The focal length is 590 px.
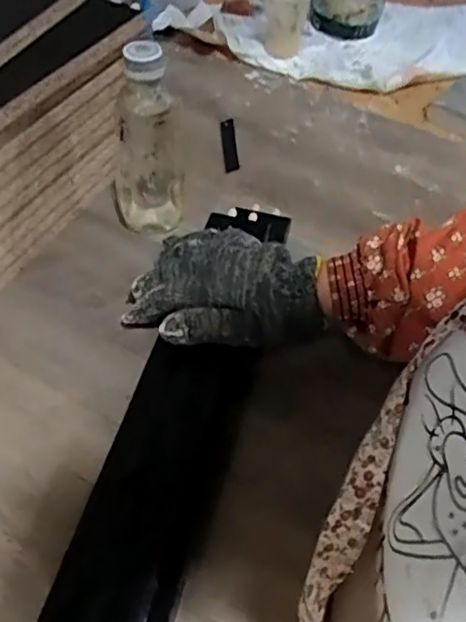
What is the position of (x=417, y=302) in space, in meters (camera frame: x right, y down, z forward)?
(0.133, -0.006, 0.426)

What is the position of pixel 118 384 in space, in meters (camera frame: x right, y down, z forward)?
(-0.088, 0.056, 0.449)

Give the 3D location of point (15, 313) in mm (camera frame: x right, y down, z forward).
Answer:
(-180, 2, 486)

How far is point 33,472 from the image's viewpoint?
1.303 feet

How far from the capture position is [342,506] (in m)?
0.26

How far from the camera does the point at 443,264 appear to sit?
0.42m

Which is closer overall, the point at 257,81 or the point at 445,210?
the point at 445,210

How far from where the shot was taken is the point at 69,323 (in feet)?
1.60

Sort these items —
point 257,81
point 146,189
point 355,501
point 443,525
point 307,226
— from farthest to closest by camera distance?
1. point 257,81
2. point 307,226
3. point 146,189
4. point 355,501
5. point 443,525

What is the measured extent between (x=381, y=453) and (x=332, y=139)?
19.20 inches

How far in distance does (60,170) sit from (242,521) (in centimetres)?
32.9

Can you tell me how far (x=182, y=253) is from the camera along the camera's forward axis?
472mm

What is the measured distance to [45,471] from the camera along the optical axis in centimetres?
39.9

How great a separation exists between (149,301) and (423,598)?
0.997ft

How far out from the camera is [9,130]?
429 mm

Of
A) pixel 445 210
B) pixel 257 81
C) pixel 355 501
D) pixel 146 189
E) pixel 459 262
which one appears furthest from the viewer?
pixel 257 81

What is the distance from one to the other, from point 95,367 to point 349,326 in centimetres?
20.3

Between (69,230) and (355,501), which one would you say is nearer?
(355,501)

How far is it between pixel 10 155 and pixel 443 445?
0.37m

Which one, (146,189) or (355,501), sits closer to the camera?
(355,501)

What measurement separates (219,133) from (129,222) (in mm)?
184

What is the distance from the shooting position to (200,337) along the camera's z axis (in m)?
0.42

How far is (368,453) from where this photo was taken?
26.8cm
